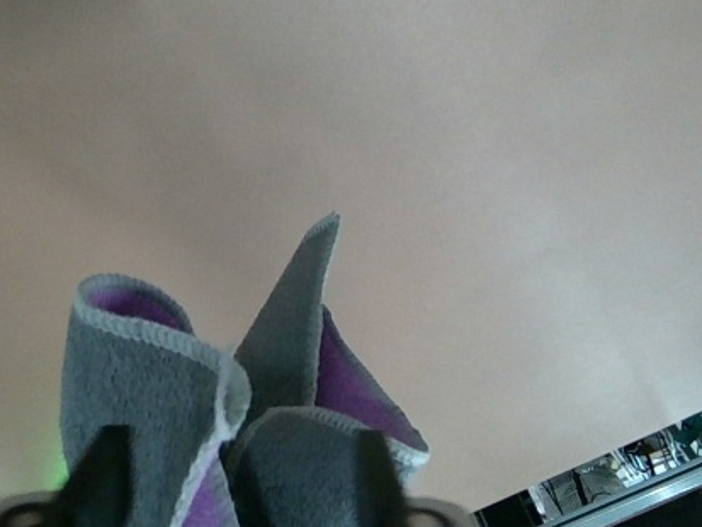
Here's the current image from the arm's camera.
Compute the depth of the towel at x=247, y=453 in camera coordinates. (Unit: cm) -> It's 21.4 centimetres away.
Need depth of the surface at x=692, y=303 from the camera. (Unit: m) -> I'd estimate 0.934 metres.
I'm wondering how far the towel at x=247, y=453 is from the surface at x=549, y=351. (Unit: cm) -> They're about 76.5 centimetres apart.
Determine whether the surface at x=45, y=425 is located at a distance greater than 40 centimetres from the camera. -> yes
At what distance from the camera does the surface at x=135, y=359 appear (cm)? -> I'd estimate 16.5 centimetres.
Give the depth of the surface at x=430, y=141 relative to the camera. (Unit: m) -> The camera is 0.553 metres from the surface at x=430, y=141.
